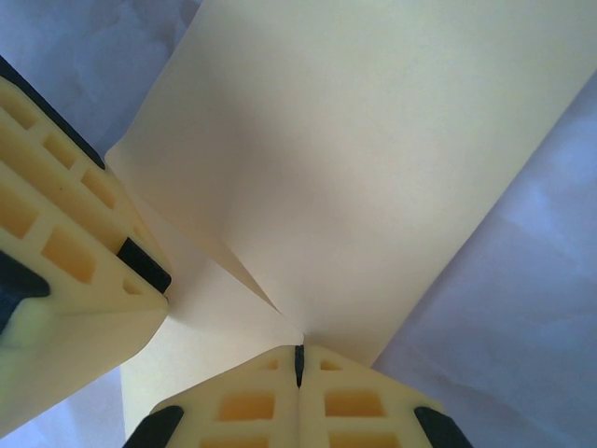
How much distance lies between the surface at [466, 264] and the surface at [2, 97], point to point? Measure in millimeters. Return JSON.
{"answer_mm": 107}
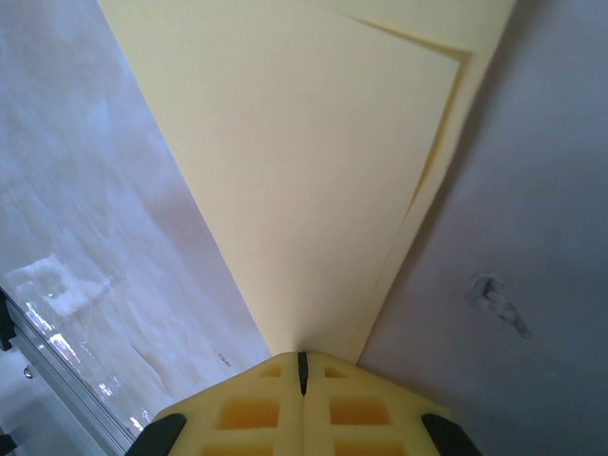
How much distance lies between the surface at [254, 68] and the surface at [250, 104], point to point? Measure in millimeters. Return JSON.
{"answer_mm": 7}
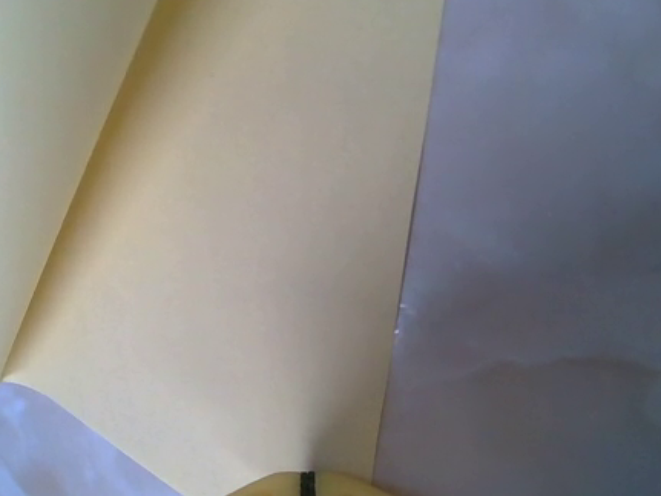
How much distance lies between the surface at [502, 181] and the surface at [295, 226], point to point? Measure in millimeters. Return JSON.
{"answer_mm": 29}
